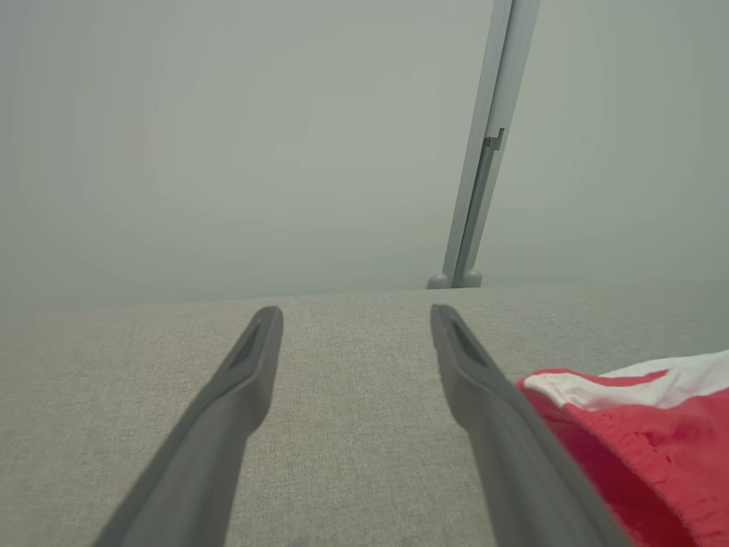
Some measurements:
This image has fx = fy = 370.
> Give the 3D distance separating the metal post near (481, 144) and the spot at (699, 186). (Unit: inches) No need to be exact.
~21 inches
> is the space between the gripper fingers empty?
Yes, nothing is held between the fingers.
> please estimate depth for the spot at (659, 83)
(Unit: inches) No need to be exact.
It's roughly 25 inches from the lens.
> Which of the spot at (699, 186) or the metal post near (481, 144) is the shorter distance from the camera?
That would be the metal post near (481, 144).
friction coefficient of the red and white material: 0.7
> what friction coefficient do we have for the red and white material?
0.7
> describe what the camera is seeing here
A gripper's two grey fingers are open over a grey, fabric-textured surface, with red and white cloth at the right and a metal post against a pale backdrop.
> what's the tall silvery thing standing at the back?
It's a metal post or frame upright with a groove down it.
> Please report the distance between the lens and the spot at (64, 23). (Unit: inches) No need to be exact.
Close to 17 inches.
